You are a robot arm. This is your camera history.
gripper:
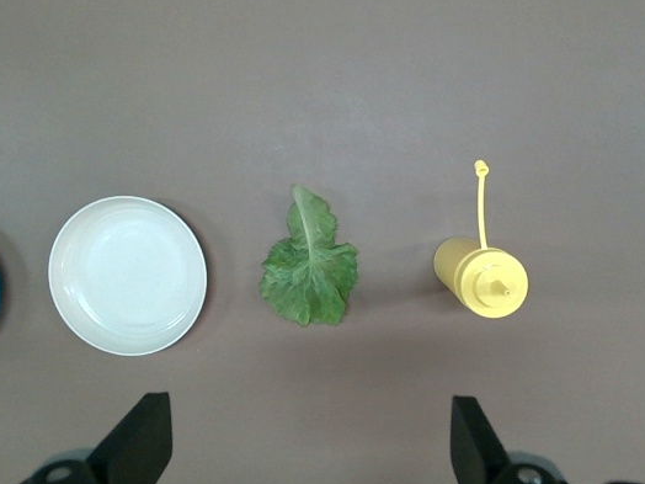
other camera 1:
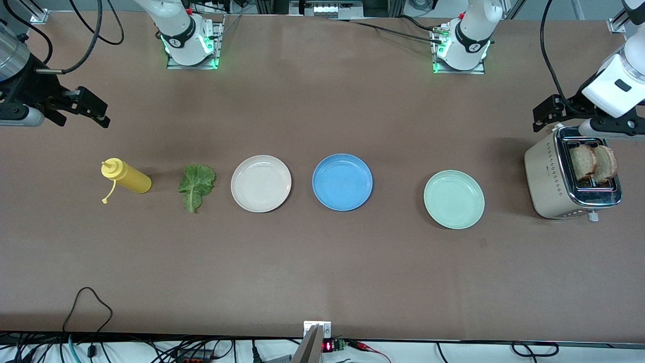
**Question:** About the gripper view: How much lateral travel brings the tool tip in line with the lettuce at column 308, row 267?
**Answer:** left 3.3 centimetres

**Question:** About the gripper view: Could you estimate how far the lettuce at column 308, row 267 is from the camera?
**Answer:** about 58.0 centimetres

